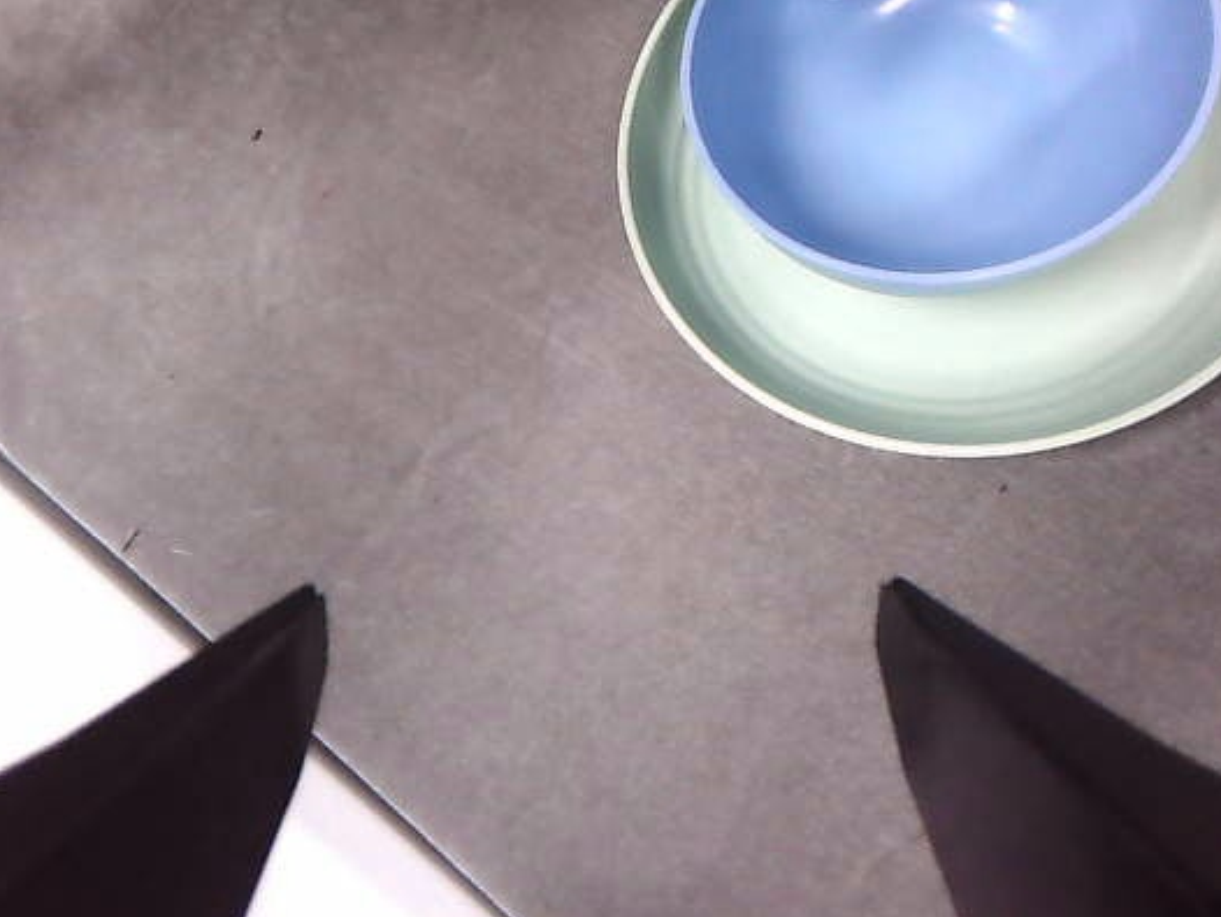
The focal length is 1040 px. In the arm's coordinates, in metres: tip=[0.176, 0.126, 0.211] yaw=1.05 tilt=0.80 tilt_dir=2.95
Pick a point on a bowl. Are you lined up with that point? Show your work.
Bowl: at (955, 45)
Going straight down, the gripper lands at: (810, 712)
Offset right in the image ~ 0.060 m
Offset up in the image ~ 0.205 m
Image right, in the arm's axes = (cos(yaw), sin(yaw)) = (cos(1.05), sin(1.05)) = (0.498, 0.867)
Image up, in the arm's axes = (-sin(yaw), cos(yaw)) = (-0.867, 0.498)
Move = offset right * image right + offset up * image up = 0.060 * (0.498, 0.867) + 0.205 * (-0.867, 0.498) = (-0.148, 0.154) m
Goal = tip + move = (0.176, 0.126) + (-0.148, 0.154) = (0.028, 0.280) m
Length of the move = sqrt((-0.148)**2 + 0.154**2) = 0.214 m
Lined up (within 0.02 m)? 0.214 >= 0.02, so no
